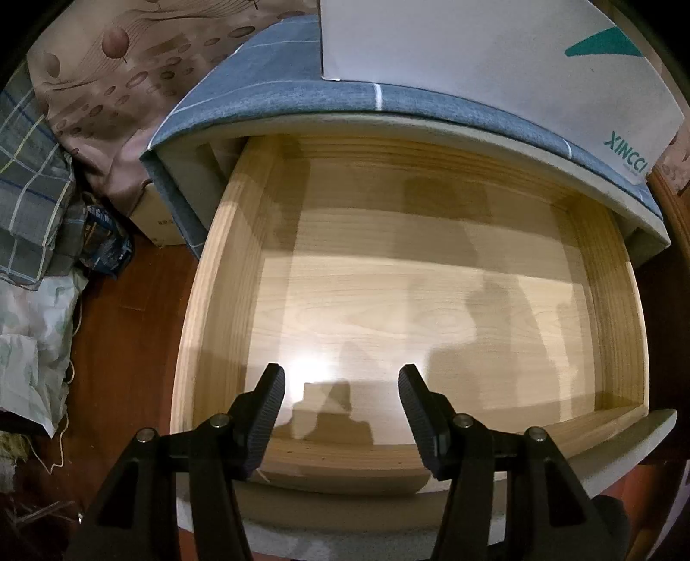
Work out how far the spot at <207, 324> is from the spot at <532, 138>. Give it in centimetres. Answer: 21.5 cm
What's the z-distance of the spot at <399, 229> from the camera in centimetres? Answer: 23.6 cm
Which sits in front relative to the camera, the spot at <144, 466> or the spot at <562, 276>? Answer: the spot at <144, 466>
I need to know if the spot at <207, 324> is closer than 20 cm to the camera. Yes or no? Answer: yes
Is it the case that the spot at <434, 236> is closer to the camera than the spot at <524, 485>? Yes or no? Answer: no
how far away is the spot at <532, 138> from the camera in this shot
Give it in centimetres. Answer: 10.0 cm
